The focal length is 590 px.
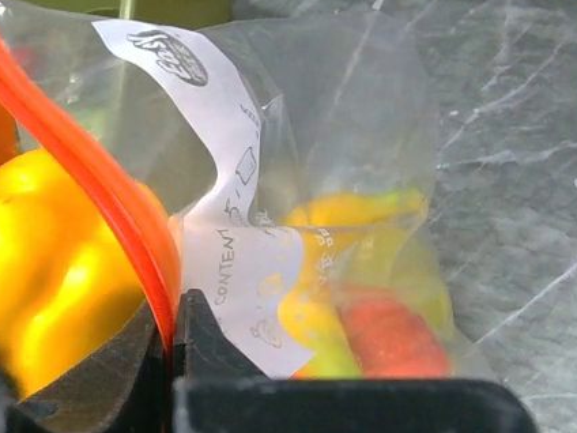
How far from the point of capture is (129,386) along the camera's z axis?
0.08 m

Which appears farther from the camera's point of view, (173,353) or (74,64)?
(74,64)

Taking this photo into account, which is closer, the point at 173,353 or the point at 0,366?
the point at 173,353

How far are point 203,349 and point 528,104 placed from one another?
35.5 cm

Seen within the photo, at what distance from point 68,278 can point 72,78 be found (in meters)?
0.06

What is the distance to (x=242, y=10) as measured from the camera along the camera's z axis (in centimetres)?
47.4

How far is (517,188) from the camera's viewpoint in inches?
15.38

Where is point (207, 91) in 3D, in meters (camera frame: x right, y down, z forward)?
(-0.025, -0.038, 0.179)

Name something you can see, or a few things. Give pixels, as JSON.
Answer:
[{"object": "bag", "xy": [354, 93]}]

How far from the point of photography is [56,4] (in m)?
0.51

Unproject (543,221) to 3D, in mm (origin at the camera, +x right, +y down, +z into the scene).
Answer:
(152, 3, 383)

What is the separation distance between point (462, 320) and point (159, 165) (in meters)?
0.28

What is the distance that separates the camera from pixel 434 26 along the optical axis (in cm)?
42.5

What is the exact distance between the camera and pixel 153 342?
4.06 inches

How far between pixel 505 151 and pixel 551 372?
13.6cm

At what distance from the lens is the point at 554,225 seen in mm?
381

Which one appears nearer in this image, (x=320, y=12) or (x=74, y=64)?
(x=74, y=64)

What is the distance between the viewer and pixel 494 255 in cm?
38.8
